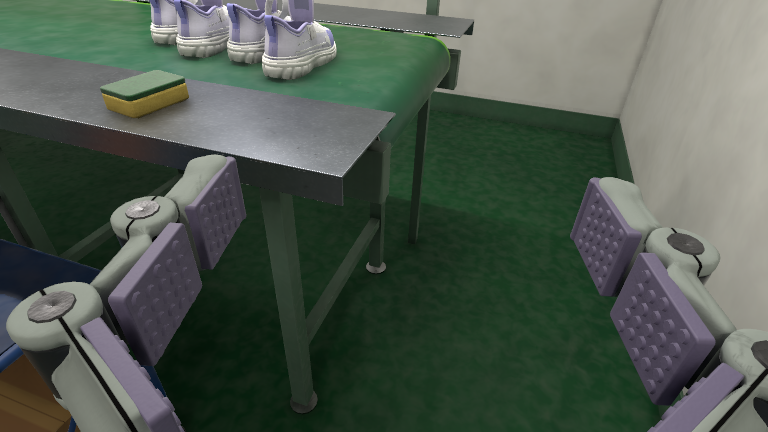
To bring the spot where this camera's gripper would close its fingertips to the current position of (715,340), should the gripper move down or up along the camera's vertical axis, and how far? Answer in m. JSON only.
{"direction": "down", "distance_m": 0.031}

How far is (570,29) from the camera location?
7.416ft

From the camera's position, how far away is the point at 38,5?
1170 millimetres

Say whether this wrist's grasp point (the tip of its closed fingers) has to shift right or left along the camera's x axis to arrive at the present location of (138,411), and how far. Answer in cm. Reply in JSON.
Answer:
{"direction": "left", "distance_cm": 4.6}

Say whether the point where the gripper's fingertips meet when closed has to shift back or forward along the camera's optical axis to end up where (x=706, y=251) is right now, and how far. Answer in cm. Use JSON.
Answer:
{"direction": "back", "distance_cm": 3.8}

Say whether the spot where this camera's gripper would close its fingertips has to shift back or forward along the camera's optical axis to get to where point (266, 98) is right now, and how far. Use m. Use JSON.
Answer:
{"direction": "forward", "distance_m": 0.529}

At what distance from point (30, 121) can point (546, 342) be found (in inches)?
51.33

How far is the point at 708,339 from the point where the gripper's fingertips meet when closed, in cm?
8.4

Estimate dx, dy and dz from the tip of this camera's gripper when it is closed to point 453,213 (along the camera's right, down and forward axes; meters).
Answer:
(0.283, -0.004, 1.700)

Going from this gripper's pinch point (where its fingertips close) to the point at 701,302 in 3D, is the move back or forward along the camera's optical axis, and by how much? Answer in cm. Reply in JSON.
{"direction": "back", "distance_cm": 5.0}

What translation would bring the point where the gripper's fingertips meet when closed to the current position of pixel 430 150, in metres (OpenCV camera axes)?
(0.235, -0.335, 2.158)

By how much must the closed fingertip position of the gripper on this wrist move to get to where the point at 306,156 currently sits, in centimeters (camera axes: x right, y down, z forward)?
(-10.0, -6.4, 38.4)

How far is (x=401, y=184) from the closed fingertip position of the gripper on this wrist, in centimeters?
188.1

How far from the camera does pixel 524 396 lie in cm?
116.5

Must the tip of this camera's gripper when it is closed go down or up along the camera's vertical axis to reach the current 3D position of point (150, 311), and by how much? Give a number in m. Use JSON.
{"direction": "down", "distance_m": 0.027}

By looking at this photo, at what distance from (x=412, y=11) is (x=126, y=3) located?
5.307ft

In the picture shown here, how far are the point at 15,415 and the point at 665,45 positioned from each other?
7.825ft

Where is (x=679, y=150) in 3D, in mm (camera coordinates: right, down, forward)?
(960, -213, 1431)

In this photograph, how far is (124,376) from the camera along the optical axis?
2.87 inches

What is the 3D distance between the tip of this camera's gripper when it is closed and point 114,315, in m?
0.084
